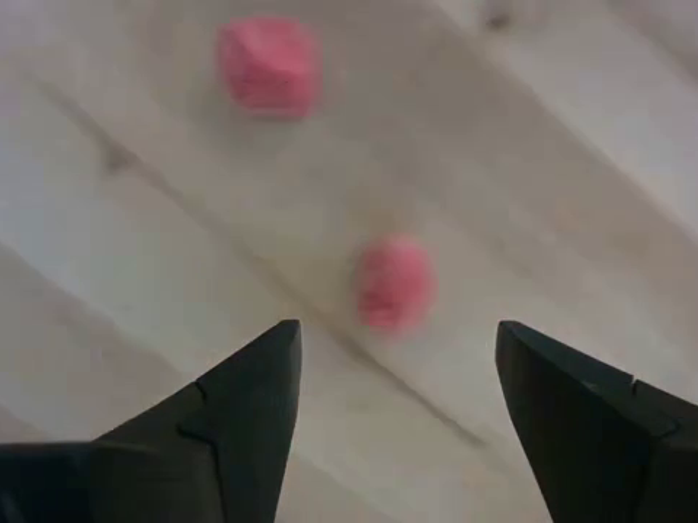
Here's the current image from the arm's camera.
In three-dimensional space, how far apart are the spot at [626, 74] and the spot at [115, 269]? Use mm. A rough figure will do.
Close to 166 millimetres.
How far is the spot at [192, 263] from where the picture was taken? Use mm. A rough figure will do.
The spot at [192, 263] sits about 146 millimetres away.
If I'm looking through this camera, how far away is the spot at [80, 289]? Use mm. A rough figure will do.
Its depth is about 148 millimetres.
In this picture, how far from the camera is the spot at [32, 257]? Use mm. A rough figure will do.
146 millimetres from the camera.
How far away does the spot at [387, 311] sit from the point where this was shot? Use mm. A rough figure will do.
The spot at [387, 311] sits about 130 millimetres away.
At what distance from the camera does the spot at [674, 73] appear? Use mm. A rough figure will do.
138 millimetres or so.
Need depth of the spot at [626, 74] from the camera. Use mm. A rough figure will do.
It's about 138 millimetres away.
